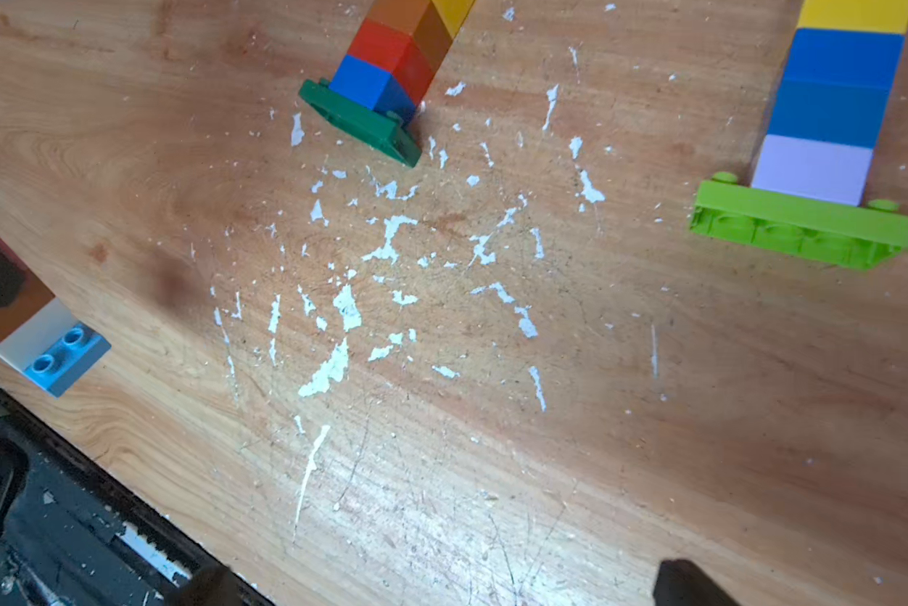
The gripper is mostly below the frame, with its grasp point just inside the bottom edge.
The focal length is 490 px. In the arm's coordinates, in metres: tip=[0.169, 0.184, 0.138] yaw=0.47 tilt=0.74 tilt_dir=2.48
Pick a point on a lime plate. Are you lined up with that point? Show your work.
Lime plate: at (803, 226)
Spot straight below the gripper: (554, 493)
Gap right in the picture ≈ 0.093 m
Gap up in the picture ≈ 0.091 m
Picture right, in the arm's axes = (cos(yaw), sin(yaw)) = (cos(0.47), sin(0.47)) = (0.892, 0.453)
Picture up, in the arm's axes = (-sin(yaw), cos(yaw)) = (-0.453, 0.892)
Move = gap right × picture right + gap up × picture up = 0.093 × (0.892, 0.453) + 0.091 × (-0.453, 0.892) = (0.042, 0.123) m
Goal = tip + move = (0.169, 0.184) + (0.042, 0.123) = (0.211, 0.307) m
Distance to move = √(0.042² + 0.123²) = 0.130 m
Lined up (within 0.02 m)? 0.130 ≥ 0.02, so no
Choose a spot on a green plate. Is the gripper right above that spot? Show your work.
Green plate: at (360, 125)
Spot straight below the gripper: (554, 493)
Gap right in the picture ≈ -0.082 m
Gap up in the picture ≈ 0.161 m
Picture right, in the arm's axes = (cos(yaw), sin(yaw)) = (cos(0.47), sin(0.47)) = (0.892, 0.453)
Picture up, in the arm's axes = (-sin(yaw), cos(yaw)) = (-0.453, 0.892)
Move = gap right × picture right + gap up × picture up = -0.082 × (0.892, 0.453) + 0.161 × (-0.453, 0.892) = (-0.146, 0.106) m
Goal = tip + move = (0.169, 0.184) + (-0.146, 0.106) = (0.023, 0.290) m
Distance to move = √((-0.146)² + 0.106²) = 0.180 m
Lined up (within 0.02 m)? 0.180 ≥ 0.02, so no
